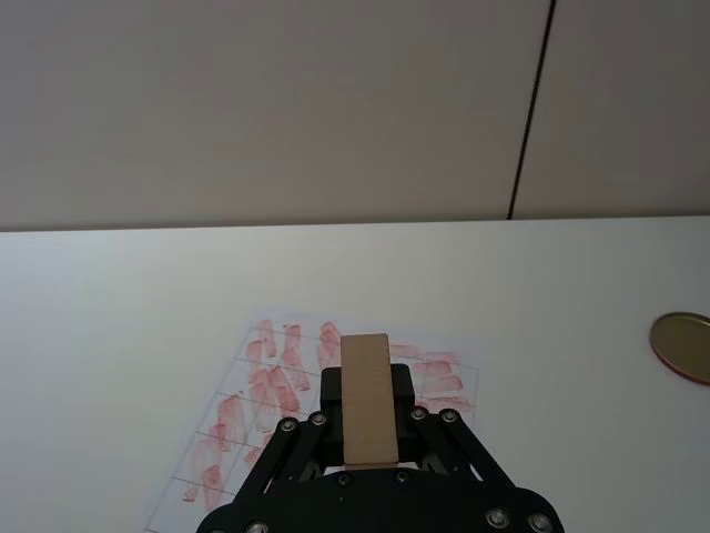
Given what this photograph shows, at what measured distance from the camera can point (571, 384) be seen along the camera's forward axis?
1.061ft

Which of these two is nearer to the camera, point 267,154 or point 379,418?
point 379,418

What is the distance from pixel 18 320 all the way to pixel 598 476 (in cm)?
49.5

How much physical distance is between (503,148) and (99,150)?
1.285ft

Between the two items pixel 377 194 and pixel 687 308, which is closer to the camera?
pixel 687 308

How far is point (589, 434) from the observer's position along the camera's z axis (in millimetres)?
299

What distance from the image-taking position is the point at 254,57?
1.171 feet

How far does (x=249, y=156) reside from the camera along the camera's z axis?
0.426 metres

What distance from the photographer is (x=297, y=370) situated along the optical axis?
347mm

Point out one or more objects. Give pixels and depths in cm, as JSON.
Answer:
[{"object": "stamp", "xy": [366, 398], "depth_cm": 15.2}]

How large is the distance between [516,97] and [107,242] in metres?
0.432

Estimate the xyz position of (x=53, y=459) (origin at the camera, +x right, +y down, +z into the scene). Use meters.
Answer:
(-0.218, 0.141, 0.316)

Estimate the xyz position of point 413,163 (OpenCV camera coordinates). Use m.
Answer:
(0.060, -0.100, 0.423)

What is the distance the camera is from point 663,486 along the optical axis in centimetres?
27.4

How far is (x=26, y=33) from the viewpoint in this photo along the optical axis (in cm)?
35.3

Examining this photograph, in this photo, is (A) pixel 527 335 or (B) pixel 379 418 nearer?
(B) pixel 379 418

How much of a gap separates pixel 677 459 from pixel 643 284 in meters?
0.151

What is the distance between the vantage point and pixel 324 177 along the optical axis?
440 millimetres
